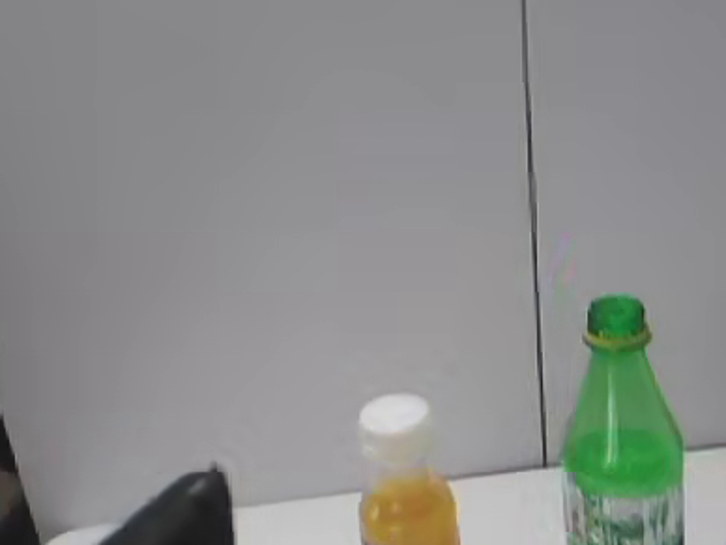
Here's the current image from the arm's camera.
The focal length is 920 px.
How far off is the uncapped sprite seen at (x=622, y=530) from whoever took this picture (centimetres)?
43.9 cm
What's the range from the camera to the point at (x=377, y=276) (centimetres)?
68.4 cm
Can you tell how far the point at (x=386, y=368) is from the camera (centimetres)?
71.1 cm
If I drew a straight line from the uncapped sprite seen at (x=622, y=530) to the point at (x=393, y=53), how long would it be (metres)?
0.348 m
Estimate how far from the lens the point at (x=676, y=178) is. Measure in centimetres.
64.8 cm
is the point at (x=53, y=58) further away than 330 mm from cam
yes
